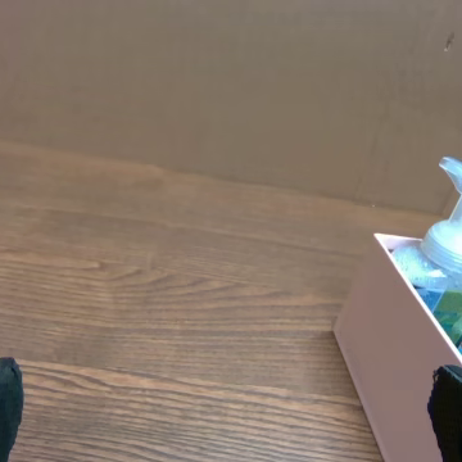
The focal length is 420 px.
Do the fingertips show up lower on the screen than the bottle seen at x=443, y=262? Yes.
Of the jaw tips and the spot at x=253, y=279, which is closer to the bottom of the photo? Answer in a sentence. The jaw tips are closer to the bottom edge than the spot at x=253, y=279.
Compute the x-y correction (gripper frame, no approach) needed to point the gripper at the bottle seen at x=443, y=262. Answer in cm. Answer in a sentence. The sideways and vertical offset from the gripper's axis to the bottle seen at x=443, y=262 is 14.7 cm right and 7.1 cm down.
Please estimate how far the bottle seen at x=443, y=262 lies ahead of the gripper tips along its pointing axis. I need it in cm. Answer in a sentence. In the pointing direction, the distance still to close between the jaws and the bottle seen at x=443, y=262 is 17.6 cm.
